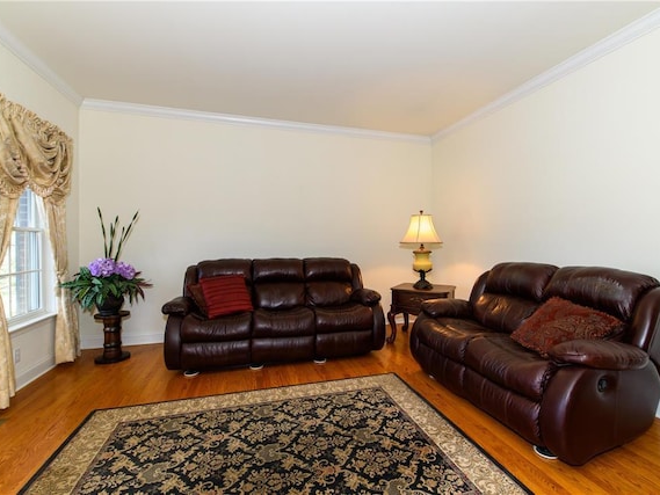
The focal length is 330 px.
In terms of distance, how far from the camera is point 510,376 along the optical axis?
1.98m

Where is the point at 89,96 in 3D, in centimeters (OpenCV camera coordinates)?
(-255, -160, 359)

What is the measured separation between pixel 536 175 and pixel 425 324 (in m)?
1.80

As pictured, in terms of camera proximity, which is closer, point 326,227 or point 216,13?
point 216,13

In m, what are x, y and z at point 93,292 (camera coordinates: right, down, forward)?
(-2.18, 0.42, 3.12)

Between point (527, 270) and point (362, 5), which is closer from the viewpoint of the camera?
point (362, 5)

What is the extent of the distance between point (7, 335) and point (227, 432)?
1.75m

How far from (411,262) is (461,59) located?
2.72 meters

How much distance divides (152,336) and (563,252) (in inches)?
172

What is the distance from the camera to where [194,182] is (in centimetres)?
403

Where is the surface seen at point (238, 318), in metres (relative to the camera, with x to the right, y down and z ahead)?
(-0.86, 0.66, 3.16)

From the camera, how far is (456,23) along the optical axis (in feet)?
7.65

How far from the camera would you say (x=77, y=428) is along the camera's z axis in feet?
7.13

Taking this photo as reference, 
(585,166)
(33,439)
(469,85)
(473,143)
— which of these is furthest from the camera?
(473,143)

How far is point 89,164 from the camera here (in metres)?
3.72

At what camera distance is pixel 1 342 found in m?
2.35

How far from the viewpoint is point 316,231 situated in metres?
4.45

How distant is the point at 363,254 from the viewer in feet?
15.2

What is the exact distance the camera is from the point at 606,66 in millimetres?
2580

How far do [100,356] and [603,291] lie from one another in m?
4.38

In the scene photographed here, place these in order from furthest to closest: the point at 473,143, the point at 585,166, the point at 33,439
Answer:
1. the point at 473,143
2. the point at 585,166
3. the point at 33,439

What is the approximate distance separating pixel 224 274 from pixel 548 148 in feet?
11.2

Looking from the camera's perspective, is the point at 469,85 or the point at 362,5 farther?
the point at 469,85
